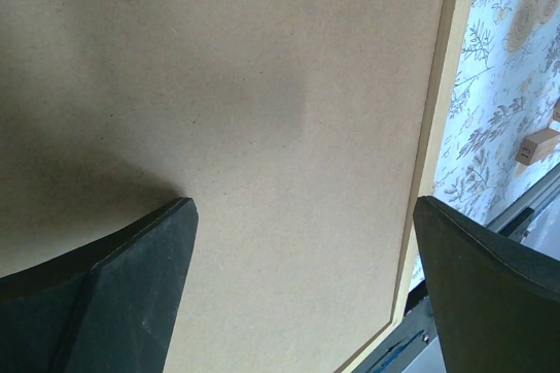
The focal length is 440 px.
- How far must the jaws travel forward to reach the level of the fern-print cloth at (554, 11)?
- About 8.3 in.
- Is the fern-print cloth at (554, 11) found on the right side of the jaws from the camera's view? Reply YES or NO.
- YES.
